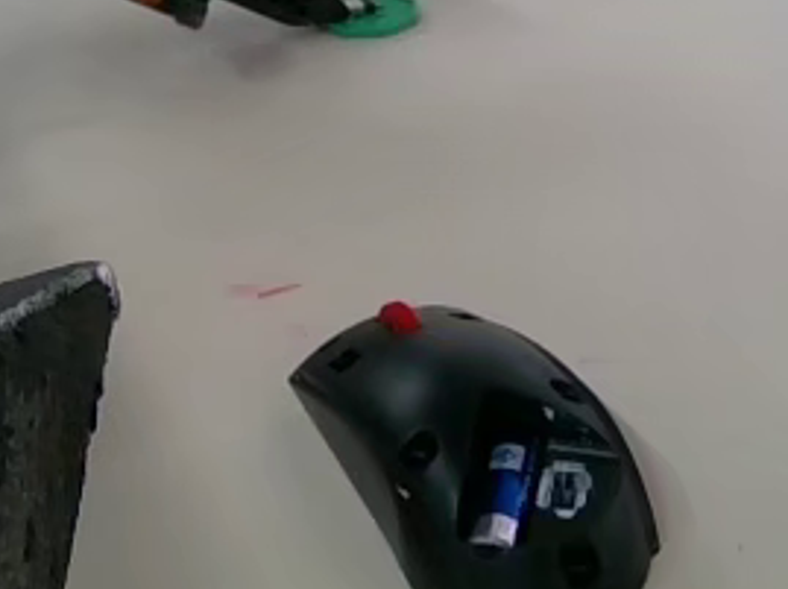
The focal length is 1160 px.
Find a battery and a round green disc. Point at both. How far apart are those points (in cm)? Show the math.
Battery: at (511, 470), depth ~ 25.5 cm
Round green disc: at (388, 16), depth ~ 53.9 cm
Offset in the image plane ~ 15.4 cm
Depth offset = 53.9 - 25.5 = 28.4 cm
Distance = sqrt(offset in the image plane**2 + depth offset**2) = sqrt(15.4**2 + 28.4**2) = 32.3 cm
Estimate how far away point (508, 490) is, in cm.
25.2
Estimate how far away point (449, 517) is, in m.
0.249
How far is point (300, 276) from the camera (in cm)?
36.8
